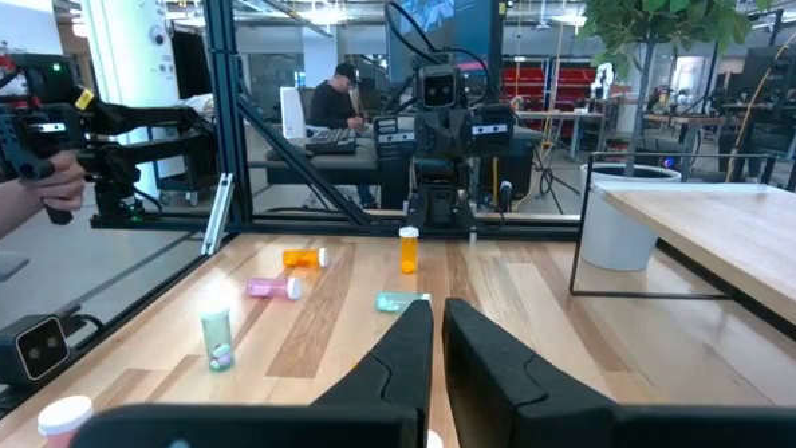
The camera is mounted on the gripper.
Of the pink bottle at pixel (x=264, y=287) and the white cap at pixel (x=64, y=415), which is nearer to your fingertips?
Answer: The white cap sits closer.
